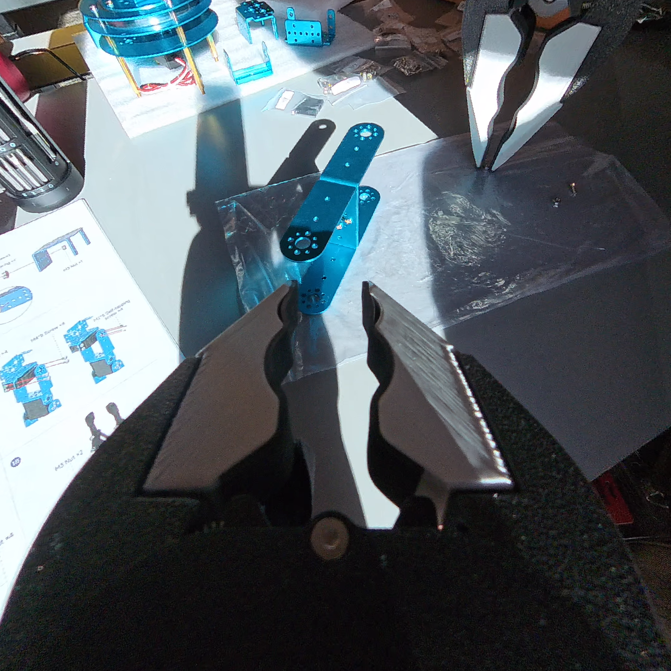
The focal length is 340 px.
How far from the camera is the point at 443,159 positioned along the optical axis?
0.290 m

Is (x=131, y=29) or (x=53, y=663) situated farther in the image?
(x=131, y=29)

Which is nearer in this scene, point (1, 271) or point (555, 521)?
point (555, 521)

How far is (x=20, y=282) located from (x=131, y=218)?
9.0 centimetres

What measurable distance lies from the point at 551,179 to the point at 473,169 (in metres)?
0.061

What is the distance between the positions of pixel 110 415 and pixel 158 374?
0.108ft

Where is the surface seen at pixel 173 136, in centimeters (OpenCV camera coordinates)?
(-16.0, -19.8, 32.7)

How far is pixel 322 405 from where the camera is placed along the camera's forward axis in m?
0.200

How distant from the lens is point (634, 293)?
0.221m

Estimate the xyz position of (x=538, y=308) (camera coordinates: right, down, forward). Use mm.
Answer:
(131, -18, 220)

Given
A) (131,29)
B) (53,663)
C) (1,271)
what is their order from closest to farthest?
(53,663)
(1,271)
(131,29)

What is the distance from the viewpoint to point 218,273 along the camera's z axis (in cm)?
24.7

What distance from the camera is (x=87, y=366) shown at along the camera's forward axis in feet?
0.715

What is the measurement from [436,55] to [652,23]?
0.251 m

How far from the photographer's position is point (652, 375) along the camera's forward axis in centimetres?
19.7

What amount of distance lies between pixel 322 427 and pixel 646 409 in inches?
6.96

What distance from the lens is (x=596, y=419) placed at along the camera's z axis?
188mm

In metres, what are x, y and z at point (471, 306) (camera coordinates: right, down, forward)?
(0.089, -0.020, 0.224)

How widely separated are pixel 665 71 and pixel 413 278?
14.54 inches

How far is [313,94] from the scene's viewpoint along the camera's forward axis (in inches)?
13.78

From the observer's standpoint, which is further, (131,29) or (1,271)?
(131,29)

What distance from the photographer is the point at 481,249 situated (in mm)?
244

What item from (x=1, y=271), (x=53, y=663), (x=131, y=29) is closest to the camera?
(x=53, y=663)
